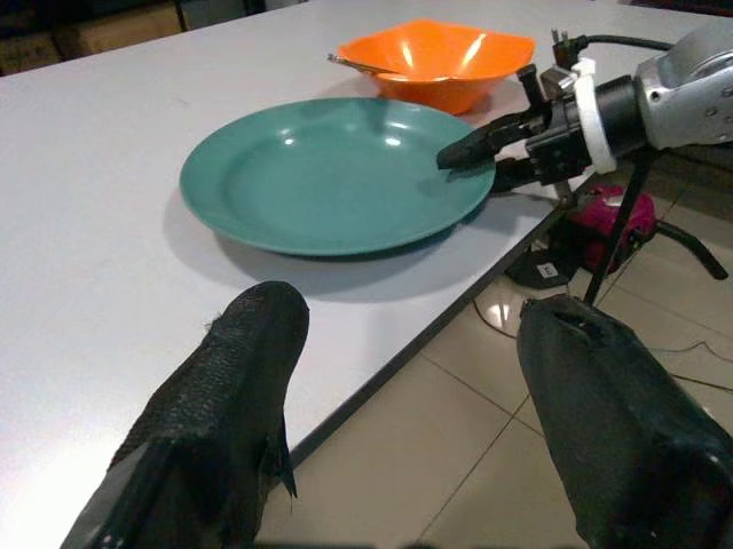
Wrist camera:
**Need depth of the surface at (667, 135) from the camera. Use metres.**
I'd estimate 0.278 metres.

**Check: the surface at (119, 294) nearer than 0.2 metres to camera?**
No.

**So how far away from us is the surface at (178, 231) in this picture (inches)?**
That's 13.1 inches.

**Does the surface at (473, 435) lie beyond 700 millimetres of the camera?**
Yes.

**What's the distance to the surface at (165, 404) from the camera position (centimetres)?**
Looks like 6.1 centimetres.

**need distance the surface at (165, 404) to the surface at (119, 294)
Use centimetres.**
They're about 26.4 centimetres apart.

